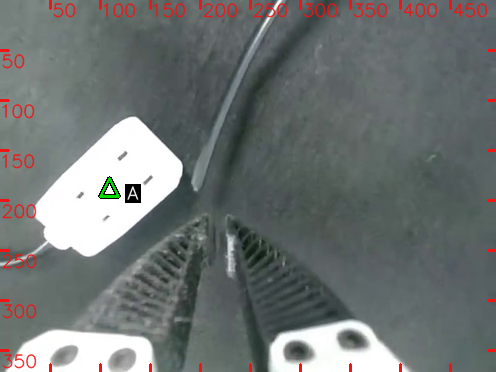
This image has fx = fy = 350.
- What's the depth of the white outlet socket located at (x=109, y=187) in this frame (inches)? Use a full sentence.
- The white outlet socket located at (x=109, y=187) appears at a camera distance of 4.9 inches.
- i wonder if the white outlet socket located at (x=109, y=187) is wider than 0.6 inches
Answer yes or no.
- yes
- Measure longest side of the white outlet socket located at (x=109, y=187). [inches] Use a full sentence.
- The length of the white outlet socket located at (x=109, y=187) is about 2.1 inches.
